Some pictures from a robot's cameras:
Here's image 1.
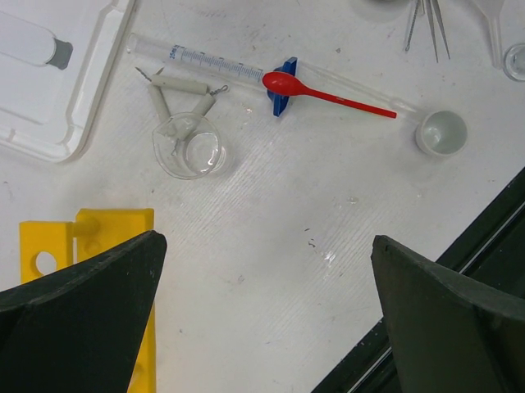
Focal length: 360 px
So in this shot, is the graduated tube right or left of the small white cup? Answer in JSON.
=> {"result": "left"}
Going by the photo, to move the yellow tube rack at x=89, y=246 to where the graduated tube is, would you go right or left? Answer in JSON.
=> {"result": "right"}
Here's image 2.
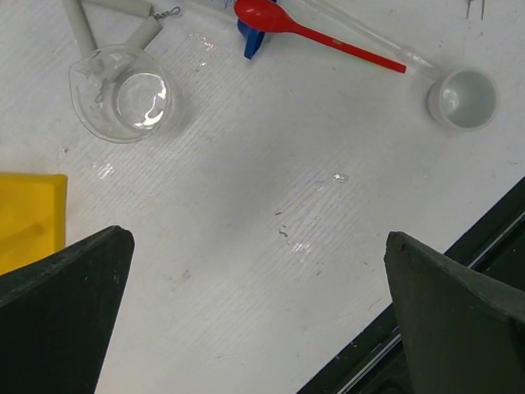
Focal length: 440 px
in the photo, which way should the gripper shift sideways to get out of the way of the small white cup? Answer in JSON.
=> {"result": "left"}
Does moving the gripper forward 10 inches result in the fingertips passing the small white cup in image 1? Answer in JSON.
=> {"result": true}
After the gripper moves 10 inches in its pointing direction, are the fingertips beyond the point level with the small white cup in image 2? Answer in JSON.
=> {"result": true}
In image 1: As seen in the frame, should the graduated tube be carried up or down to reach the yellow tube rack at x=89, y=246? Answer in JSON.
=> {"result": "down"}
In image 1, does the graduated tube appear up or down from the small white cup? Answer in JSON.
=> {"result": "up"}
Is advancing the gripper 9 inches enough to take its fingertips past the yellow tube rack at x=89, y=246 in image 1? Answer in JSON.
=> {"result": true}
